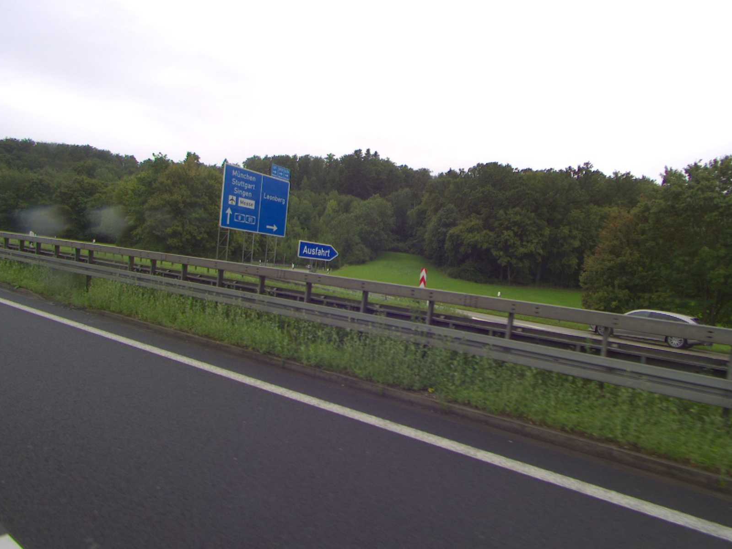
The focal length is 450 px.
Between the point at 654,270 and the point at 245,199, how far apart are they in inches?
1033

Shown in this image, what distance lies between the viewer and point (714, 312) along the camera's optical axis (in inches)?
969

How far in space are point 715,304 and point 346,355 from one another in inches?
1033

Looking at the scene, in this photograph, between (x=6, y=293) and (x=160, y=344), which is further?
(x=6, y=293)

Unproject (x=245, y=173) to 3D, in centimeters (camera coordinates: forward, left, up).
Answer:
(3158, 827, 671)

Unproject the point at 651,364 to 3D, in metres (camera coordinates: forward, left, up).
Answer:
(5.87, -3.79, -1.15)

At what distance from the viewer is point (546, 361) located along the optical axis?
6076 millimetres

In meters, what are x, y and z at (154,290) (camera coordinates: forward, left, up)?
(11.00, 5.08, -0.39)

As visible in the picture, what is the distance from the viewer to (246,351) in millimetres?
8188

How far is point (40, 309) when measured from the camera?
34.1 feet

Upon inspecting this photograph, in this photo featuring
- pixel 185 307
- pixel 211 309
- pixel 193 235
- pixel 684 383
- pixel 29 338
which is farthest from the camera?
pixel 193 235

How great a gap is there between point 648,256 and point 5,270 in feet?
98.6

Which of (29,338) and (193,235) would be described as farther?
(193,235)

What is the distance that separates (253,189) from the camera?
32.1 metres

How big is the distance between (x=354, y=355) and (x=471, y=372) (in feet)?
6.33

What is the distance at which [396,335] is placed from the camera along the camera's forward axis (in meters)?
7.17

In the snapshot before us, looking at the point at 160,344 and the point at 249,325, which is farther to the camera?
the point at 249,325

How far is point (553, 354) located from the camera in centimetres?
596

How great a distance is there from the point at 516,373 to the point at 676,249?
77.5 ft

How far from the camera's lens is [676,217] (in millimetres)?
23868

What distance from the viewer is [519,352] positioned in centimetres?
629

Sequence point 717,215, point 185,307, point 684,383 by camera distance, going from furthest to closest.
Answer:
point 717,215, point 185,307, point 684,383

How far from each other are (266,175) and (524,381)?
29.8m
